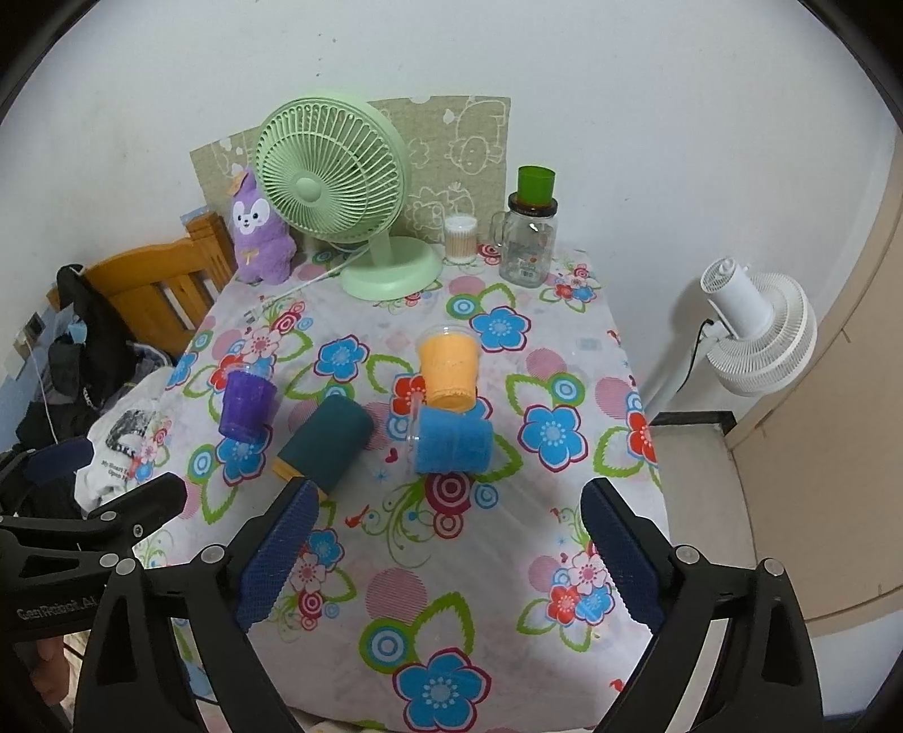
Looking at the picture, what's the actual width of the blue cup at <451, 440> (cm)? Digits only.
7.5
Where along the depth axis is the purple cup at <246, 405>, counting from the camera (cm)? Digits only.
35.4
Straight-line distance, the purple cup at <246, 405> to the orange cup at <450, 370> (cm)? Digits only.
23.9
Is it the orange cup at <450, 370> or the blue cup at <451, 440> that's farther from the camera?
orange cup
